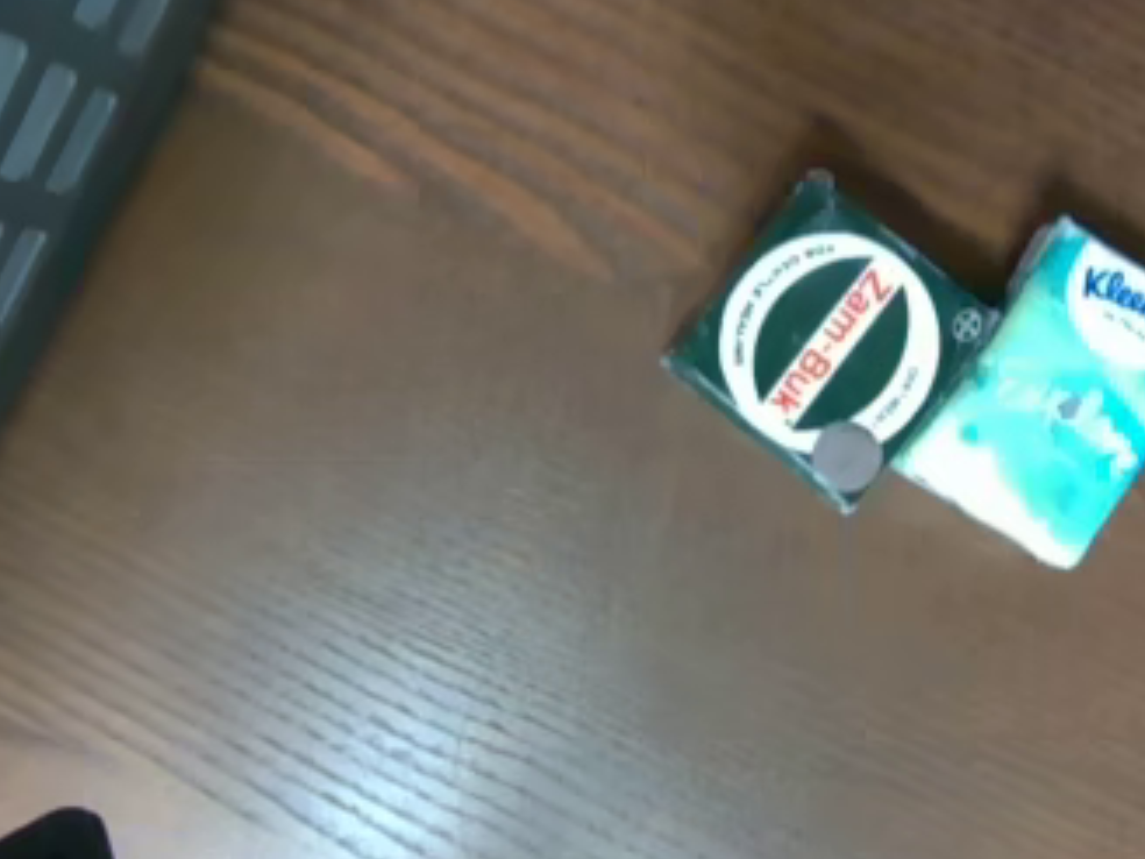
I'd like to know the width of the dark green box.
Around 6.1 cm across.
I want to know how far the teal tissue pack at (1035,445) is from the dark green box at (832,340).
They're about 5.6 cm apart.
What's the depth of the teal tissue pack in this frame?
Roughly 28.0 cm.
